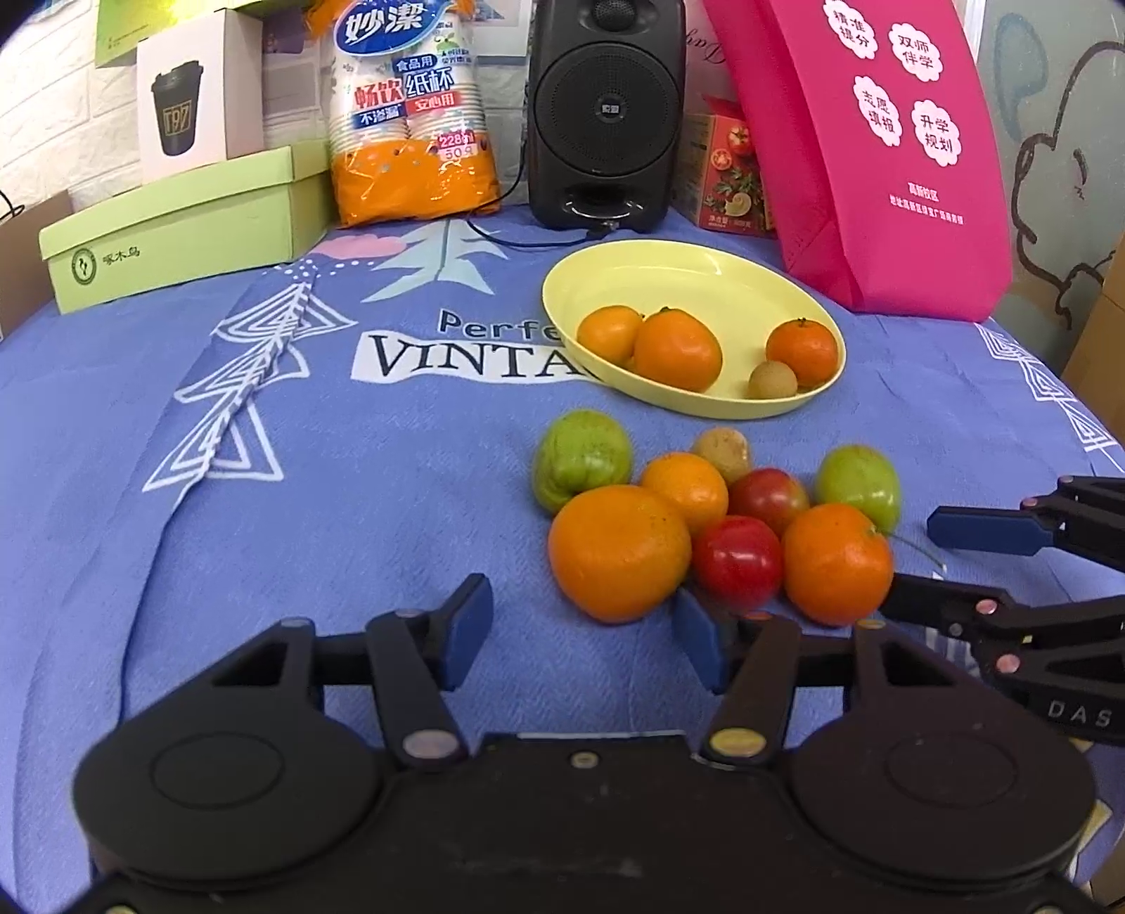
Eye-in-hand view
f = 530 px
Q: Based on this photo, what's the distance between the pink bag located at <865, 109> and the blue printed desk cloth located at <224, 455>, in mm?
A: That's roughly 514 millimeters.
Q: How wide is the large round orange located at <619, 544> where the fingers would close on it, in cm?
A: Roughly 4.2 centimeters.
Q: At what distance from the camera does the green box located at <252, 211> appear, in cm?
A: Roughly 30.6 centimeters.
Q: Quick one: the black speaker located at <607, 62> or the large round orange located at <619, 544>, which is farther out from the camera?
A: The black speaker lies farther out.
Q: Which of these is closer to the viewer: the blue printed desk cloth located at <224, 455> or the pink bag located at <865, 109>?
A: Looks like the blue printed desk cloth.
